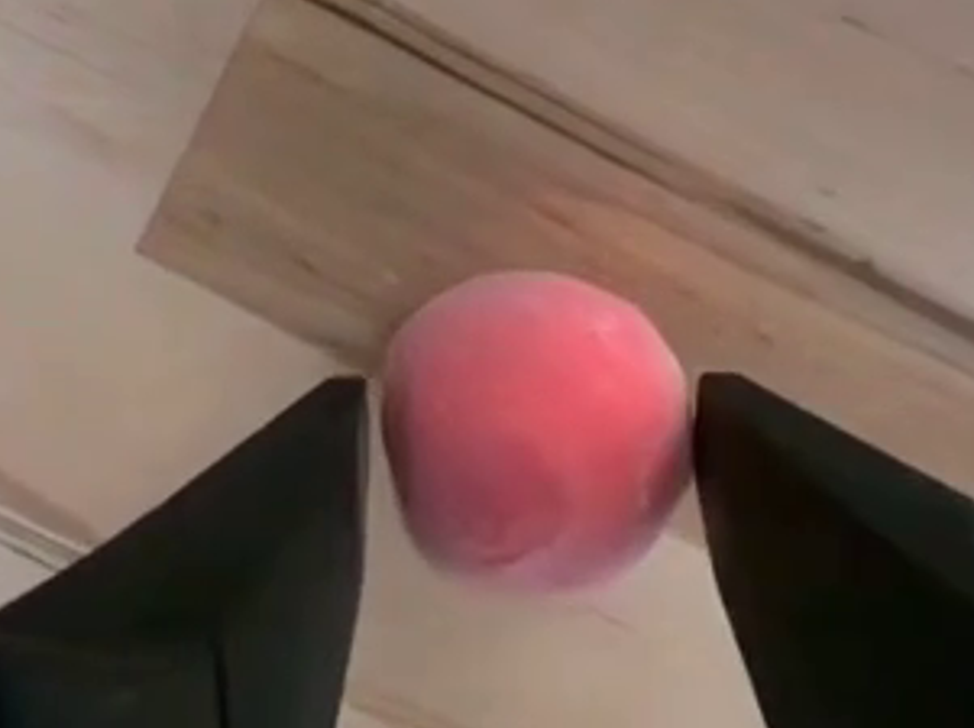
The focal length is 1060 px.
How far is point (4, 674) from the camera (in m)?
0.036
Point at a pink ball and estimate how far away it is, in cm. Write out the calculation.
Location: (538, 409)
Edge pixels: (535, 273), (535, 587)
Size in pixels = 587 − 273 = 314 px
Physical size ≈ 3.0 cm
Distance from the camera = focal length × physical size / size in pixels = 1060 × 3.0 / 314 = 10.1 cm
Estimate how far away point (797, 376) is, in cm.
12.1
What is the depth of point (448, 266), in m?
0.118
